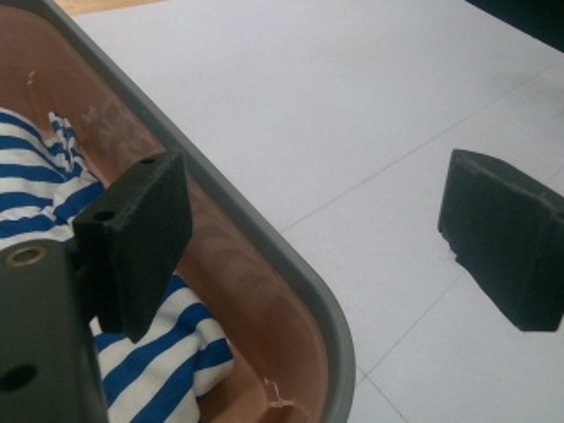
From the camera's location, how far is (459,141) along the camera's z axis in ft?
1.100

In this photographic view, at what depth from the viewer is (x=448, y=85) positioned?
396 millimetres

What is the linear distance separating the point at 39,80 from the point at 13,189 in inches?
3.28

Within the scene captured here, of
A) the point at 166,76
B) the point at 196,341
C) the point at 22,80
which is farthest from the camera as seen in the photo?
the point at 166,76

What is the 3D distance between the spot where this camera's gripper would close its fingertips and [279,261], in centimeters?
3.1

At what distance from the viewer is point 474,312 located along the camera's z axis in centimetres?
22.5

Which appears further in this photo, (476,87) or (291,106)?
(476,87)

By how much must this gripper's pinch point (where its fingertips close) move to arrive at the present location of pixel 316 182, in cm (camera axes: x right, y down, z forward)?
(1.7, -1.6, 16.2)

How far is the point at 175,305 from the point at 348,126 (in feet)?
0.711

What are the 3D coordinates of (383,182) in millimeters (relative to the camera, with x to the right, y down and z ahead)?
(75, -22, 283)

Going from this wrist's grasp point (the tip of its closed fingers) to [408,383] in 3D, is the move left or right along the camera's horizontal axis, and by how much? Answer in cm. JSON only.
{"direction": "right", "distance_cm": 5.7}

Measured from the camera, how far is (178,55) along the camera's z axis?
1.124 ft

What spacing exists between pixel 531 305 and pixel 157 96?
0.945 feet

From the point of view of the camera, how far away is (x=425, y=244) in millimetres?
252

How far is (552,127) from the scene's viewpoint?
1.251ft

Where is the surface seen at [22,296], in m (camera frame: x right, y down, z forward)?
(-0.042, 0.014, 0.063)

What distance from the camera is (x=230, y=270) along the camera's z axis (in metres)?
0.160

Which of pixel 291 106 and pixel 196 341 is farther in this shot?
pixel 291 106

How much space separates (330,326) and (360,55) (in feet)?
1.169

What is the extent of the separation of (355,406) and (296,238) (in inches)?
3.82

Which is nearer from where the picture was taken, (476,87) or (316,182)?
(316,182)

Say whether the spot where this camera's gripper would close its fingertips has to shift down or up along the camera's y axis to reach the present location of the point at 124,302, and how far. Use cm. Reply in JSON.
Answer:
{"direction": "down", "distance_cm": 2.3}

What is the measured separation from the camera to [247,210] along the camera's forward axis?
0.134 m

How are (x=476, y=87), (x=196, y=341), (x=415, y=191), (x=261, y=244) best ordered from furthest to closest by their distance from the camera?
(x=476, y=87), (x=415, y=191), (x=196, y=341), (x=261, y=244)

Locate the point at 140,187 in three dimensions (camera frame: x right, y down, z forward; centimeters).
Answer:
(-3.2, -0.5, 8.6)

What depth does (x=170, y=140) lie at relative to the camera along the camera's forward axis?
15.5 centimetres

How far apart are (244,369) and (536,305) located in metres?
0.134
